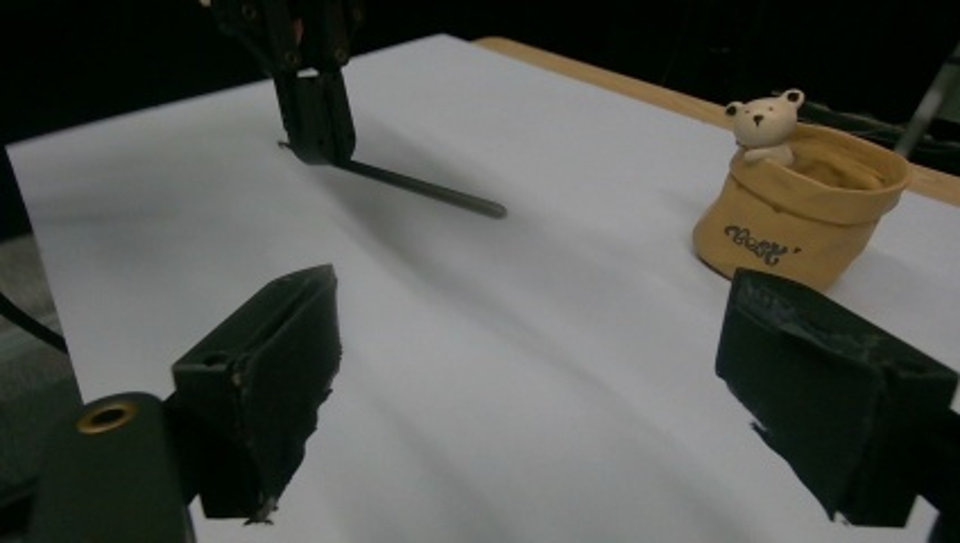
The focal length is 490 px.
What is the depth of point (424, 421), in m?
0.227
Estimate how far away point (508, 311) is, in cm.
27.8
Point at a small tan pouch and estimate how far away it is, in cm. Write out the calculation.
Pixel: (800, 213)
Endpoints: (729, 163), (863, 249)
Size in pixels = √((863 − 729)² + (249 − 163)²) = 159 px
Physical size ≈ 7.8 cm
Depth = focal length × physical size / size in pixels = 490 × 7.8 / 159 = 24.0 cm
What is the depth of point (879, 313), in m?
0.270
